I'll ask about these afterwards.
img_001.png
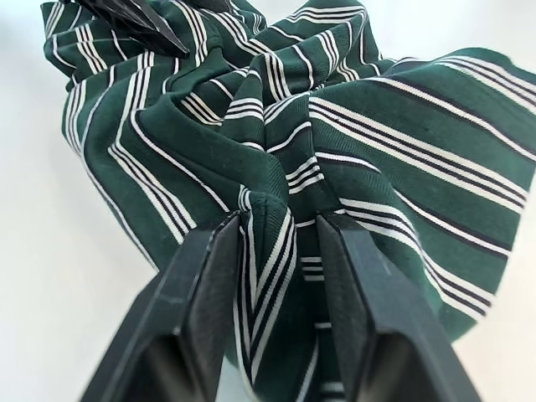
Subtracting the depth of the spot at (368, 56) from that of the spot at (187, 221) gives -0.05m.
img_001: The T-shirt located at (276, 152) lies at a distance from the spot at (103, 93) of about 0.11m.
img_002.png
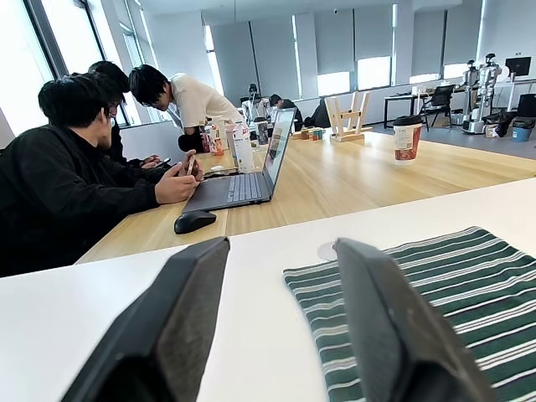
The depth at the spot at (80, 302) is 0.36m.
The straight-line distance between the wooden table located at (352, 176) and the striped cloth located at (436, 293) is 0.46m.
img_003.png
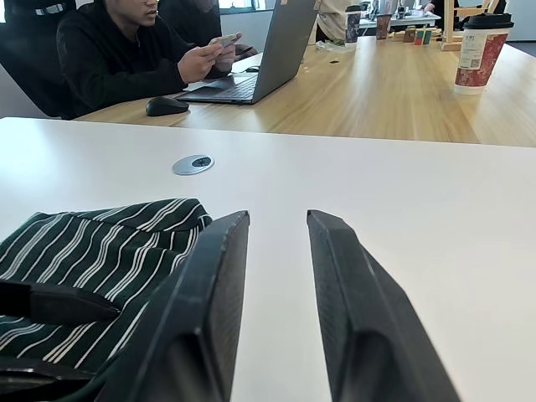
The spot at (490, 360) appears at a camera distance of 0.14m.
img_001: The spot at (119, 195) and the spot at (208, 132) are 0.05m apart.
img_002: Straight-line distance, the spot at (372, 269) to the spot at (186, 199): 0.70m.
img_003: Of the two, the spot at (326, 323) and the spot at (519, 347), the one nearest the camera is the spot at (326, 323).
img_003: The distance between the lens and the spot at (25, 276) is 0.22m.
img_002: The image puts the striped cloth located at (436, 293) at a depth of 0.28m.
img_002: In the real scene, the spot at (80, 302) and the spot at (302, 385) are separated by 0.33m, point to point.
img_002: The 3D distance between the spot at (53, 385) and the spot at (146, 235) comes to 0.32m.
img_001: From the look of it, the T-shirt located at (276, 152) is 0.11m from the camera.
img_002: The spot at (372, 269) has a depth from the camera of 0.07m.
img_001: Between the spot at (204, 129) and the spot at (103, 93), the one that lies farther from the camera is the spot at (103, 93).
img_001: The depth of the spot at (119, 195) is 0.12m.
